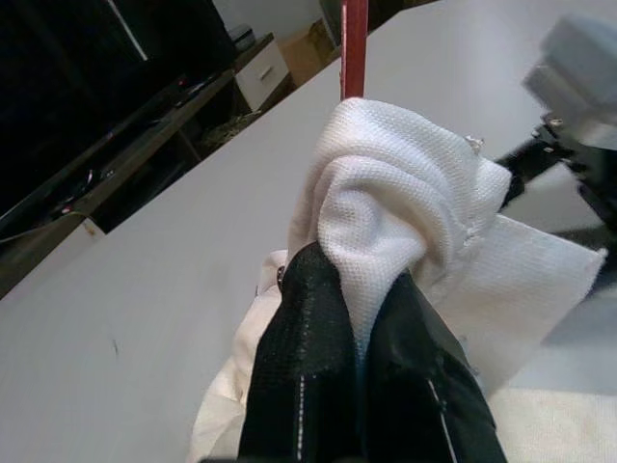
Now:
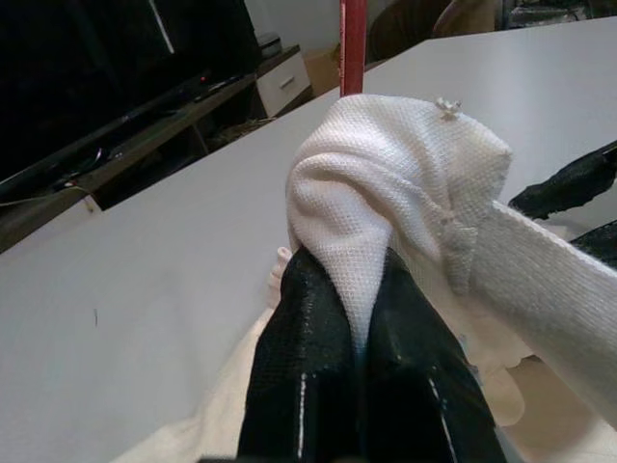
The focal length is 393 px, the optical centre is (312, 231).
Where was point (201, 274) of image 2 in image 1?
[210, 287]
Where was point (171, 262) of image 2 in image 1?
[178, 279]
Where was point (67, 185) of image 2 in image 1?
[64, 212]
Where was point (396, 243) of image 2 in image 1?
moved
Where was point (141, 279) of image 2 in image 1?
[152, 299]
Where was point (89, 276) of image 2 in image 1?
[101, 303]
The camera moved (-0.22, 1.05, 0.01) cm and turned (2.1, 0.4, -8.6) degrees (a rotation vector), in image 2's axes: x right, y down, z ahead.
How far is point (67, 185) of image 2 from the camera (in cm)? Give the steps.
Same point in image 1: (64, 212)
Lens distortion: small
Corrected for the turn = (64, 212) rotated by (-2.1, -0.4, 8.6) degrees = (65, 189)
Disparity in y = 189 - 185 = 4 px, too small to triangulate
Depth by eye: about 116.0 cm
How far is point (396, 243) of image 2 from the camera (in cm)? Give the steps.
Same point in image 1: it moved, so can't triangulate
Depth by eye: about 8.3 cm
